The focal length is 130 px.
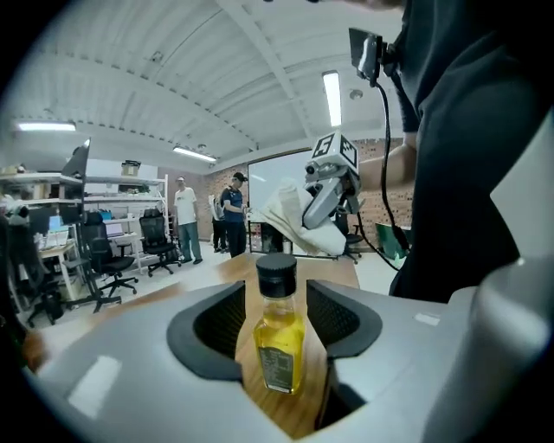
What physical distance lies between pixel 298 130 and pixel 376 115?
182.2 centimetres

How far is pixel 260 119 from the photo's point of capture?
2377 millimetres

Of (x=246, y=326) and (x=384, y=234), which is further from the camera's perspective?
(x=384, y=234)

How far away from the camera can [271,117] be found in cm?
231.0

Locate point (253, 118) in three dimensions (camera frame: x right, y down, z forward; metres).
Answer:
(-0.479, -2.089, 2.298)

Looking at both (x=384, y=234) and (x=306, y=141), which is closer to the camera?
(x=384, y=234)

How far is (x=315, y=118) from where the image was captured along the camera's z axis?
93.06 inches

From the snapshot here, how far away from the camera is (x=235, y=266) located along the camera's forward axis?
21.24 inches

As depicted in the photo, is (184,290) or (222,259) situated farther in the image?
(222,259)

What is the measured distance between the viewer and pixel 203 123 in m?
2.170

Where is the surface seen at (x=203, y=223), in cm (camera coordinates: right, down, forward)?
(-265.3, 18.0, 443.2)

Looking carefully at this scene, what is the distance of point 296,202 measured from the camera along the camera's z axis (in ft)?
0.647

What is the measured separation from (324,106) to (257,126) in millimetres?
1490

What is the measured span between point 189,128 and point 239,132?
1.153 meters

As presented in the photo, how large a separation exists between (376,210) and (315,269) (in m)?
2.696

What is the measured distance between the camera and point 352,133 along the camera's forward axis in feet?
7.979

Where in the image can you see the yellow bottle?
(280, 333)

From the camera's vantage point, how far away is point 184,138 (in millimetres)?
2536
